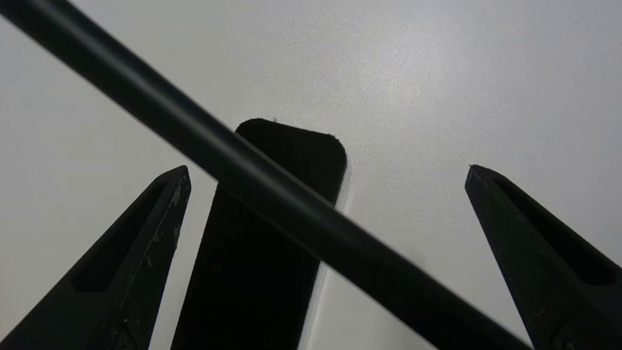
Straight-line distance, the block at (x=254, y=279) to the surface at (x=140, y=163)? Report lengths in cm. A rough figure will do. 10 cm
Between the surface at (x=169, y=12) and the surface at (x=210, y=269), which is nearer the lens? The surface at (x=210, y=269)
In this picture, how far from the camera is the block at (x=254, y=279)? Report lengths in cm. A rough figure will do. 17 cm
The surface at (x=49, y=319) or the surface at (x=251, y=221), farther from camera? The surface at (x=251, y=221)
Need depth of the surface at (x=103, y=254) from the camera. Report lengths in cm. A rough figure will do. 8 cm
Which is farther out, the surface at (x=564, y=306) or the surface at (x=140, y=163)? The surface at (x=140, y=163)
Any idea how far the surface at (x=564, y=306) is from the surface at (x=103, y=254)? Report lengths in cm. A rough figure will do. 10 cm
